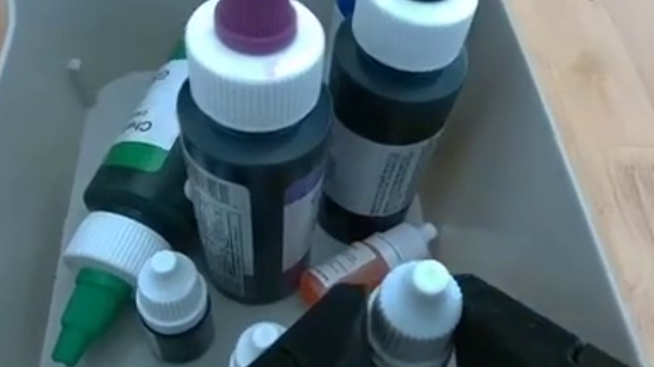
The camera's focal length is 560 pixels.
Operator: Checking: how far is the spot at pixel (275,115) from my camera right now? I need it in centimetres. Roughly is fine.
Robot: about 11 cm
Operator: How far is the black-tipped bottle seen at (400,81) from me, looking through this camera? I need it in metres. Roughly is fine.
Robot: about 0.13 m
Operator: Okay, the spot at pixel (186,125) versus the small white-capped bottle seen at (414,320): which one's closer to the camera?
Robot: the small white-capped bottle seen at (414,320)
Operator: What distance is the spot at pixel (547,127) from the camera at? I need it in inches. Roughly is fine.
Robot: about 5 in
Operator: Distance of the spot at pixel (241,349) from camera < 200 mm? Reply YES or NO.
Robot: YES
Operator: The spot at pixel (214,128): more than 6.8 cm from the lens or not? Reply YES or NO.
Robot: YES
